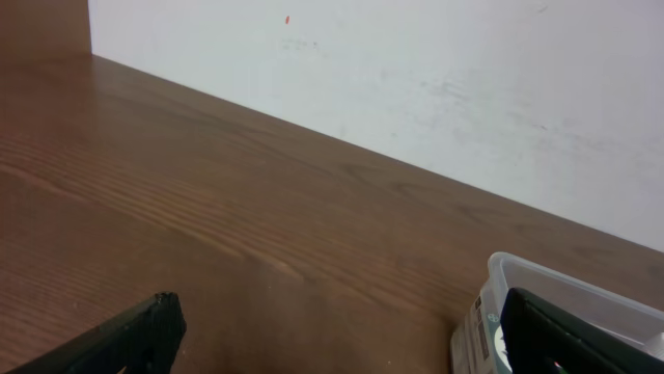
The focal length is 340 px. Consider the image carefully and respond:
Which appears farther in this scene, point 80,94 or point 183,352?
point 80,94

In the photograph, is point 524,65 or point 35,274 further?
point 524,65

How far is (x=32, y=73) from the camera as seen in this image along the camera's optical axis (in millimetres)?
513

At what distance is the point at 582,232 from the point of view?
0.602 metres

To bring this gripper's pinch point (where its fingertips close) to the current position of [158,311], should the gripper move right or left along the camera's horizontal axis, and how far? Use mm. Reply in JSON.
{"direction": "left", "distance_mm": 43}

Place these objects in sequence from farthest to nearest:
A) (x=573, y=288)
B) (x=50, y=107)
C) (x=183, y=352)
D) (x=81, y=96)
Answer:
(x=81, y=96)
(x=50, y=107)
(x=573, y=288)
(x=183, y=352)

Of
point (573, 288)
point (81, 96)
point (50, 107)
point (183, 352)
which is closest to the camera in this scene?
point (183, 352)

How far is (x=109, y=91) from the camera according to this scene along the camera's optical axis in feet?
1.745

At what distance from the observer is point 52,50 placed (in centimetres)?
56.7

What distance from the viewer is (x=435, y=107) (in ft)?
1.874

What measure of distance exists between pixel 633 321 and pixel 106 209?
19.21 inches

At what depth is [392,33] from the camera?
53.0 centimetres

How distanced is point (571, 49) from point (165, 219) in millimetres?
596

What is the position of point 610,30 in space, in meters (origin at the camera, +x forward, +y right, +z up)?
(0.477, 0.395, 0.225)

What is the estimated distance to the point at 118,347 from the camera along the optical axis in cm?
6.9

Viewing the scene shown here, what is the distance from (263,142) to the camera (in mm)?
536

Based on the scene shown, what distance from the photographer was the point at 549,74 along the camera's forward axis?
0.516m

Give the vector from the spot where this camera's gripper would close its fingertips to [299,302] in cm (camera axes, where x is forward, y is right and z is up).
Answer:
(20.6, -3.1, -6.9)

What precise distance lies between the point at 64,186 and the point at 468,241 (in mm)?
483

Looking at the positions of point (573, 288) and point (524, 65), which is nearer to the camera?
point (573, 288)

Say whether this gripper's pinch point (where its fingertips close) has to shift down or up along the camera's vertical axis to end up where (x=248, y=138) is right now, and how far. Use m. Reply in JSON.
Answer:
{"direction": "up", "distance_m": 0.112}

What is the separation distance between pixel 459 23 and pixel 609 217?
44.7 cm

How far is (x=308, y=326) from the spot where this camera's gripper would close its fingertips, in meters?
0.208

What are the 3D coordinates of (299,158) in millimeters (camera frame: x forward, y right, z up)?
(526, -55, 46)

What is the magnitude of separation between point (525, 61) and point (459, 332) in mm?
431

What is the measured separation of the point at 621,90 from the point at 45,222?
750 mm

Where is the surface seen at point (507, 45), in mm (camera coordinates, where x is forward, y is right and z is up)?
(508, 263, 217)
